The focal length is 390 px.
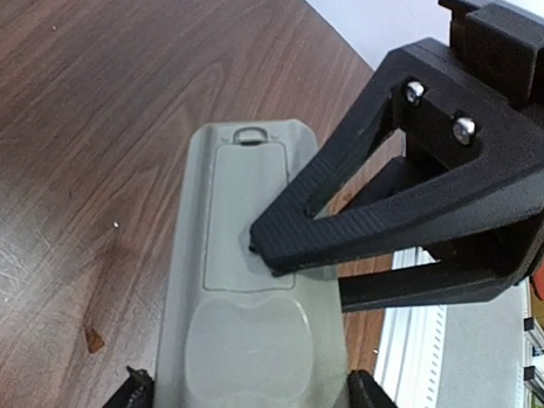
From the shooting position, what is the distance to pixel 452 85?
9.9 cm

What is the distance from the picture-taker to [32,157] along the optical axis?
21.2 cm

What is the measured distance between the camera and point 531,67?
0.084 m

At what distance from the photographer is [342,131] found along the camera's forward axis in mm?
112

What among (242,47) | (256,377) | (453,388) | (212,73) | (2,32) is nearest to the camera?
(256,377)

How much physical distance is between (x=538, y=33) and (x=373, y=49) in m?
0.561

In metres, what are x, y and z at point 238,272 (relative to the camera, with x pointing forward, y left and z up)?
(0.097, 0.008, -0.017)

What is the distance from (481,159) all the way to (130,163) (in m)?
0.230

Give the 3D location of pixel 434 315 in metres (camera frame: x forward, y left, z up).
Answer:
(0.456, -0.206, -0.140)

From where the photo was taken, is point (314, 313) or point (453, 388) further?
point (453, 388)

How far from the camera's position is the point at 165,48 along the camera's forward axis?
1.037 ft

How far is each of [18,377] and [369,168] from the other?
41.4cm

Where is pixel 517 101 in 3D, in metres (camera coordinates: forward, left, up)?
(0.092, -0.069, 0.028)

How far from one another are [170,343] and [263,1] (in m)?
0.463

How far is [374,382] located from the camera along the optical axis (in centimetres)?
8.2

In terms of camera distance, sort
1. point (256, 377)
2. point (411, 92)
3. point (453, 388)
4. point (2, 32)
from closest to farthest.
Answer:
point (256, 377)
point (411, 92)
point (2, 32)
point (453, 388)

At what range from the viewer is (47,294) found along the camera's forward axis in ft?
0.640

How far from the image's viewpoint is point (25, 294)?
0.611ft

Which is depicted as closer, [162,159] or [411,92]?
[411,92]

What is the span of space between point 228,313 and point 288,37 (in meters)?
0.431

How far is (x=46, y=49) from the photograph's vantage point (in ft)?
0.782

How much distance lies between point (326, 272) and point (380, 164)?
1.355 ft

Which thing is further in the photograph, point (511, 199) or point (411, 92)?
point (411, 92)
